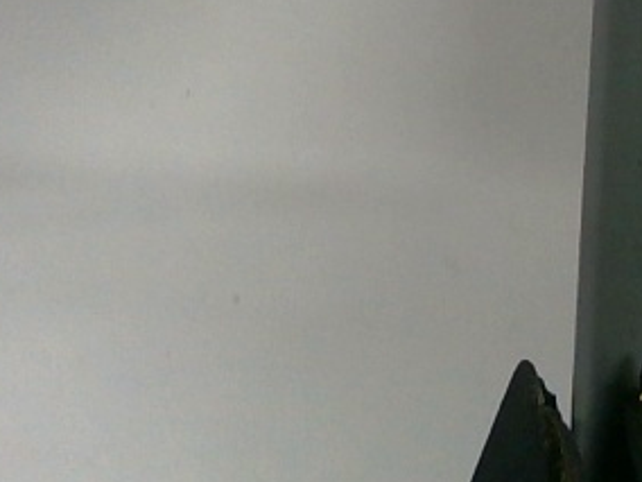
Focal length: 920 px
### Estimate depth: pixel [428, 182].
Around 22.3 centimetres.

### Estimate depth: pixel [374, 191].
Around 22.4 centimetres.

### Estimate depth: pixel [96, 48].
Around 25.0 centimetres.

### Estimate depth: pixel [19, 394].
Around 22.7 centimetres.

### Estimate depth: pixel [134, 478].
Around 21.7 centimetres.

### Estimate depth: pixel [466, 302].
Around 21.2 centimetres.

### Need depth of pixel [274, 458] from the camera.
Around 21.2 centimetres.

### Could you tell me how far apart pixel [466, 302] and pixel [134, 478] really are?
Around 8.4 centimetres.

